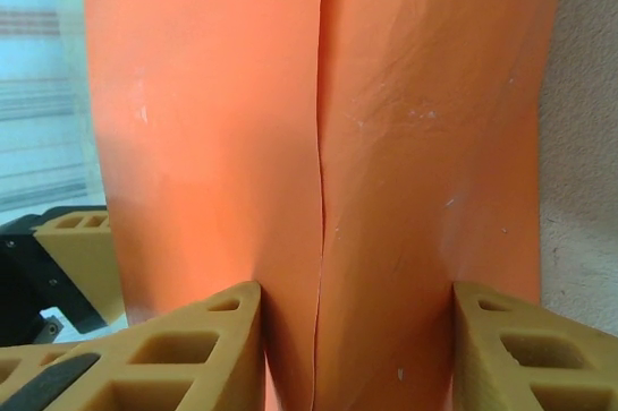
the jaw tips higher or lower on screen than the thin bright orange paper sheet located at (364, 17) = lower
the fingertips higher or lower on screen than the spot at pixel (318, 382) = higher
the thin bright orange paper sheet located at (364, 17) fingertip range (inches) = 2.3
